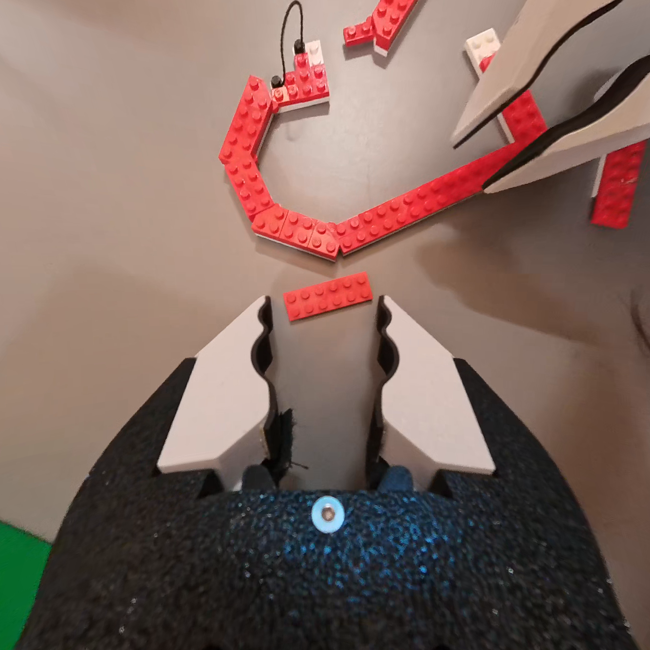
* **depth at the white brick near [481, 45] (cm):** 15.3
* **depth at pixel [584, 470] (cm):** 14.8
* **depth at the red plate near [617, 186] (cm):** 14.6
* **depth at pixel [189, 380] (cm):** 8.3
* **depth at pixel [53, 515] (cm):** 15.5
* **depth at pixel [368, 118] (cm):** 15.8
